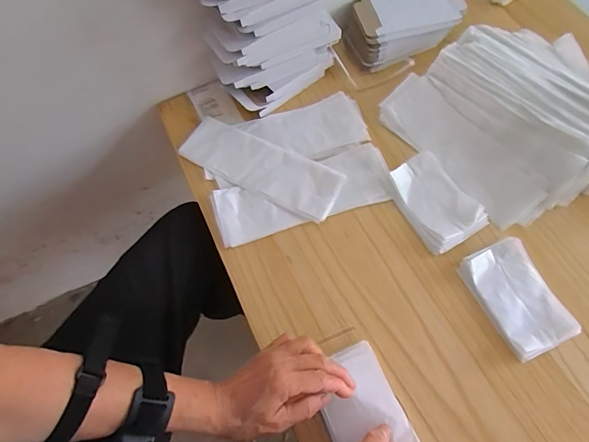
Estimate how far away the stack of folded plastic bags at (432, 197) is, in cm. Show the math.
Endpoints: (406, 161), (465, 240)
Actual size: about 13.9 cm
Size in the image = sqrt((465 - 406)^2 + (240 - 161)^2) = 99 px
Focal length: about 390 px
Depth = focal length * actual size / size in the image = 390 * 13.9 / 99 = 54.8 cm
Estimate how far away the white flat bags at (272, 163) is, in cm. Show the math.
Endpoints: (188, 137), (334, 204)
Actual size: about 24.0 cm
Size in the image = sqrt((334 - 188)^2 + (204 - 137)^2) = 161 px
Depth = focal length * actual size / size in the image = 390 * 24.0 / 161 = 58.1 cm
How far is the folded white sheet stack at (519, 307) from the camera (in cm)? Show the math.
Endpoints: (483, 248), (554, 348)
Actual size: about 15.3 cm
Size in the image = sqrt((554 - 483)^2 + (348 - 248)^2) = 123 px
Depth = focal length * actual size / size in the image = 390 * 15.3 / 123 = 48.5 cm
